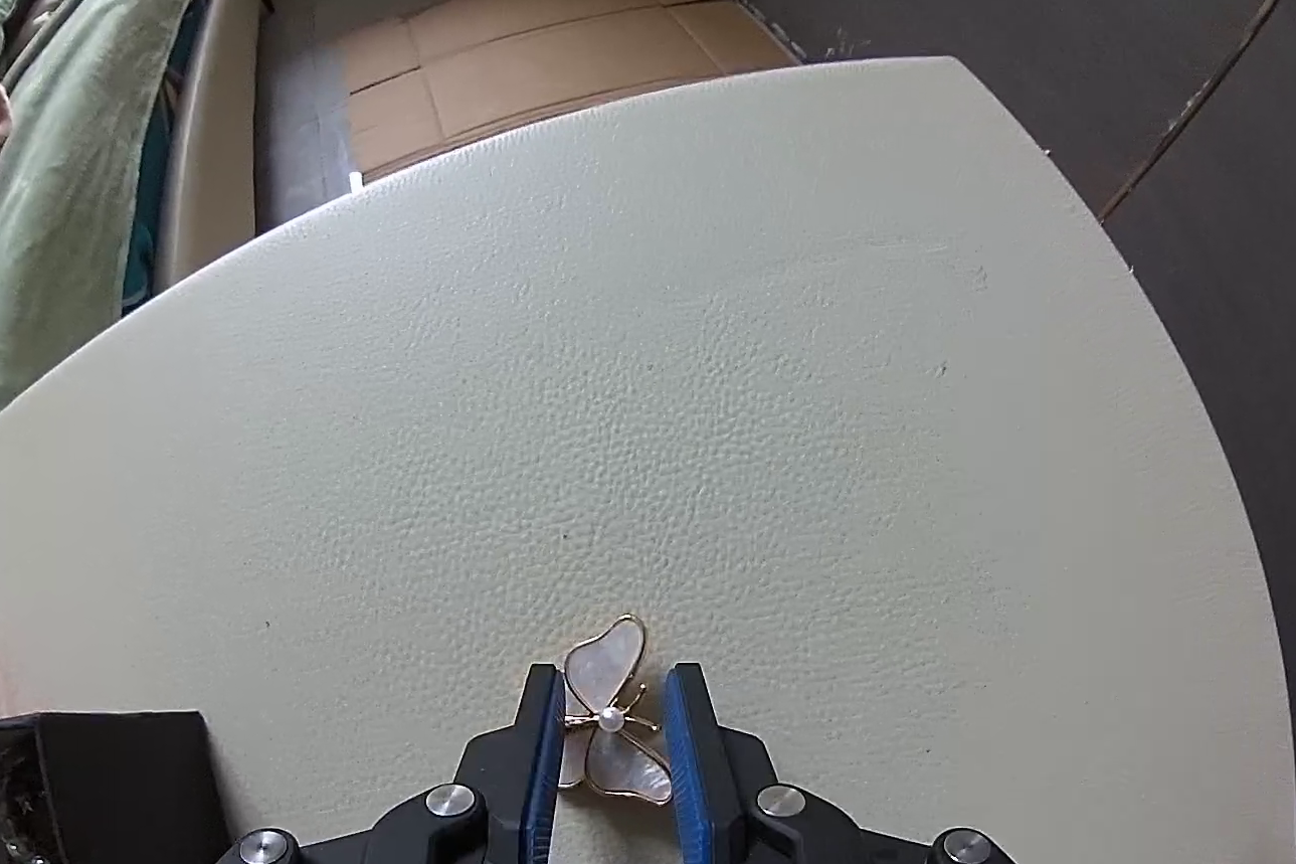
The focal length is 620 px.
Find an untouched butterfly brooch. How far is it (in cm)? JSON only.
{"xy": [607, 755], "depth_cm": 12.5}
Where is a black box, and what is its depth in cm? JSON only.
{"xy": [133, 797], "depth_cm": 9.6}
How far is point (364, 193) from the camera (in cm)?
16.9
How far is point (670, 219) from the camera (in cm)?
15.9
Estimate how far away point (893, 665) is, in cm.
13.0
